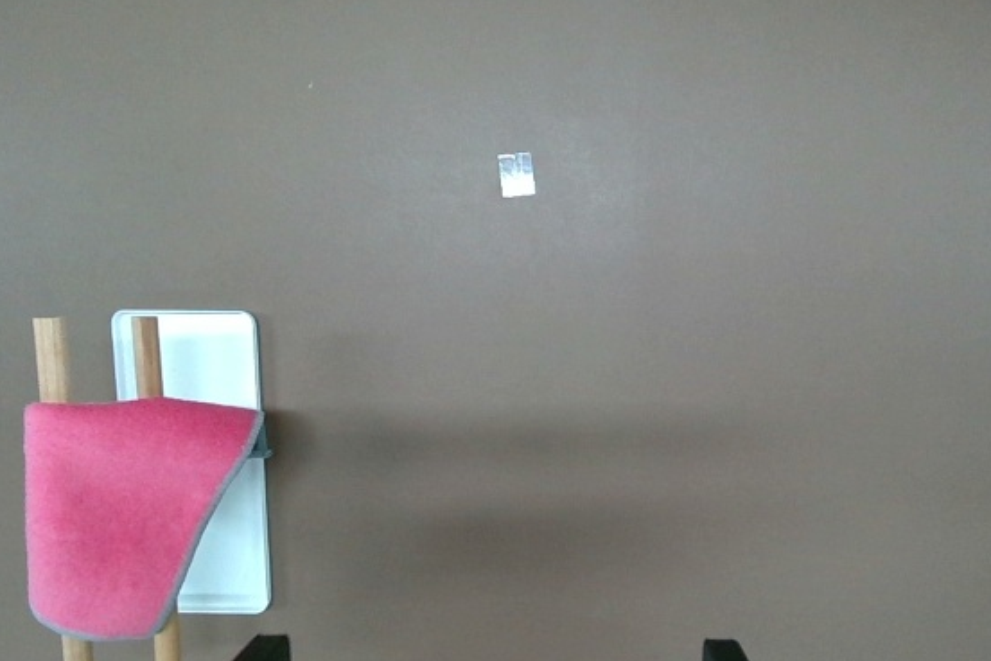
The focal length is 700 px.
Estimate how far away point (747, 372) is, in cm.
54.1
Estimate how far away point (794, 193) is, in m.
0.522
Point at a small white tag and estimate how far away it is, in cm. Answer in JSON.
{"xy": [517, 173], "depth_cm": 51.8}
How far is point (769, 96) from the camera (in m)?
0.512
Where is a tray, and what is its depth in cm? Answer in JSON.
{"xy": [227, 534], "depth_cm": 55.4}
